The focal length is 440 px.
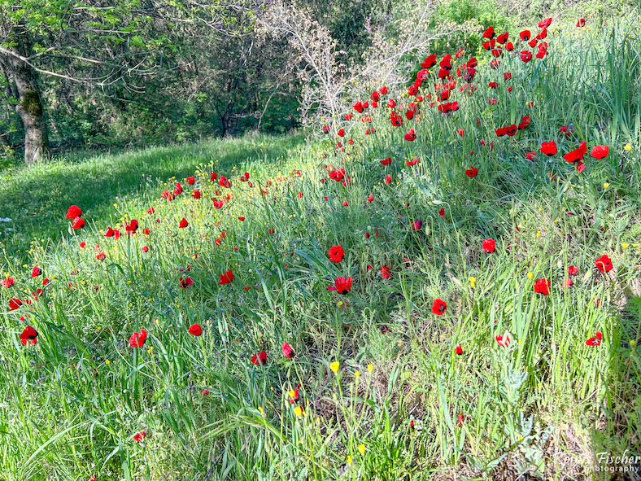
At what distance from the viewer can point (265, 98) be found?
18.3 meters

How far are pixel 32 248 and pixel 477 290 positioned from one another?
4.32 metres

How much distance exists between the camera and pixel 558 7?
1486cm

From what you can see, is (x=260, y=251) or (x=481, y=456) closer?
(x=481, y=456)

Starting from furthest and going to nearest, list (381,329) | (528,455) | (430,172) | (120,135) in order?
(120,135)
(430,172)
(381,329)
(528,455)

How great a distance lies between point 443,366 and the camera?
180cm

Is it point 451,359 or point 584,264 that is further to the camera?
point 584,264

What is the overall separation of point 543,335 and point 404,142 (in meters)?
2.19

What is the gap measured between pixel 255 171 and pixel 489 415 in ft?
16.6

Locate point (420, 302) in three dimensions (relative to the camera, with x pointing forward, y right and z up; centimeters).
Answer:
(219, 50, -31)

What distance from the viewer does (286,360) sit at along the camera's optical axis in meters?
2.03

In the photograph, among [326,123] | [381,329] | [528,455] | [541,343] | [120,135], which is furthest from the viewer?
[120,135]

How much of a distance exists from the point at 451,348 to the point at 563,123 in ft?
6.43

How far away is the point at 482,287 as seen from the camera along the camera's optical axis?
6.43 feet

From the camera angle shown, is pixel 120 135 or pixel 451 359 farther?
pixel 120 135

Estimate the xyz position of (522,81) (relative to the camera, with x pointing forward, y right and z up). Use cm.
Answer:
(326, 149, 117)

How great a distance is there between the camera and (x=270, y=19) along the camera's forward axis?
10.4 m

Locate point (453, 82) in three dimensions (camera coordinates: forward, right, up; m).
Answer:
(3.67, 1.11, 1.31)

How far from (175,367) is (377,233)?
4.31 ft

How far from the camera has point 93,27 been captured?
11.1 metres

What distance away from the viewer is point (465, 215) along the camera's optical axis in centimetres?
261

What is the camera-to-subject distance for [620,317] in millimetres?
1610

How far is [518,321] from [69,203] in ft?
23.0
